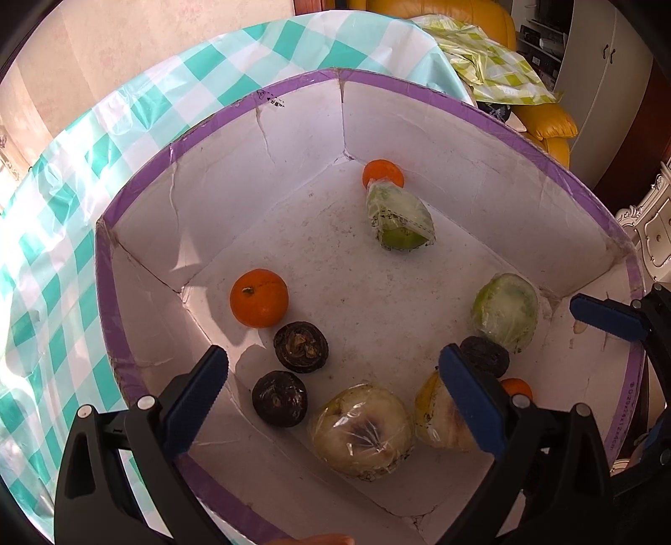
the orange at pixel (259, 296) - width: 4.3 centimetres
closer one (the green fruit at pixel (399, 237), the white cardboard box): The green fruit
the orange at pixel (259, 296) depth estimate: 17.2 centimetres
